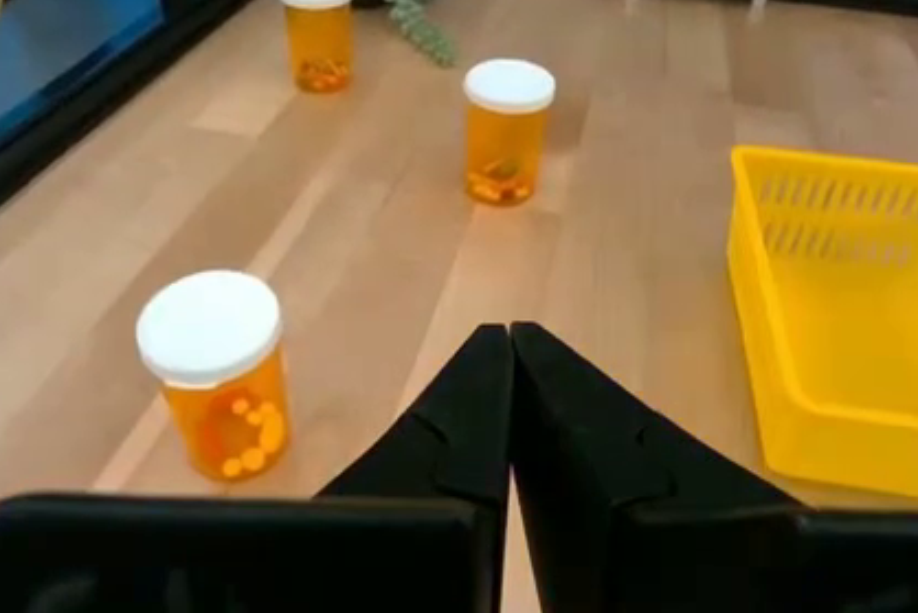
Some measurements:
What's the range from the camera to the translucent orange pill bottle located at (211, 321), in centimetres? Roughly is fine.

The range from the camera to the translucent orange pill bottle located at (211, 321) is 24 centimetres.

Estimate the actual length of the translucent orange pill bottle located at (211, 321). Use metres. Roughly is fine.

The physical length of the translucent orange pill bottle located at (211, 321) comes to roughly 0.07 metres.

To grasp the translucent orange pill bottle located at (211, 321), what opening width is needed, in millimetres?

Edge to edge, the translucent orange pill bottle located at (211, 321) spans 40 millimetres.

